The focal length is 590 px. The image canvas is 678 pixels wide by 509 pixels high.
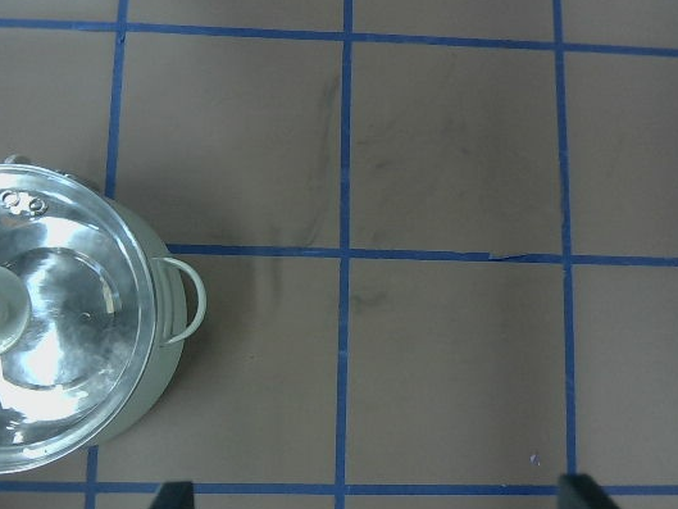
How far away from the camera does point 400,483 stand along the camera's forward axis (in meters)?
0.592

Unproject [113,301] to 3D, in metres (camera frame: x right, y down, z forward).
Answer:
(-0.211, 0.045, 0.552)

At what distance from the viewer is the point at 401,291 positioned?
0.618 m

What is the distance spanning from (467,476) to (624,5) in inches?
21.56

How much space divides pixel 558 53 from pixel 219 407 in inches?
20.80

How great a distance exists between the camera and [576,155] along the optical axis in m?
0.650

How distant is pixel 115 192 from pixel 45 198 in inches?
4.73

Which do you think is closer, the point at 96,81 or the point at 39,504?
the point at 39,504

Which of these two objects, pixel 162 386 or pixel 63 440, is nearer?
pixel 63 440

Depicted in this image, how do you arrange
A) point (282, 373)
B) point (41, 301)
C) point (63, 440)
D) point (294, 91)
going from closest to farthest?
point (63, 440)
point (41, 301)
point (282, 373)
point (294, 91)

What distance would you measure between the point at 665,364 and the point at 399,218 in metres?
0.322

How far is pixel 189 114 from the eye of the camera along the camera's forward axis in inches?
24.63

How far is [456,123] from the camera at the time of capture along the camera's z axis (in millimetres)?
645

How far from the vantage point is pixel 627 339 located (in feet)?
2.060

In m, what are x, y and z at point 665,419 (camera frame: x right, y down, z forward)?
(0.343, 0.174, 0.620)

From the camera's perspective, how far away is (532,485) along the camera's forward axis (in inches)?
23.68

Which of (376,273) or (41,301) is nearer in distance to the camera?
(41,301)

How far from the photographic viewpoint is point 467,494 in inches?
23.45

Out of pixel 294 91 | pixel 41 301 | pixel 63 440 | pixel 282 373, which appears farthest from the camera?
pixel 294 91

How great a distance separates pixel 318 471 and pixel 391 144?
0.347 m

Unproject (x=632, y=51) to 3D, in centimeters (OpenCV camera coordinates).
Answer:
(32.9, -22.7, 67.1)

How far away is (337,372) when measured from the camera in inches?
23.71

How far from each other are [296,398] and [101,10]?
458 mm
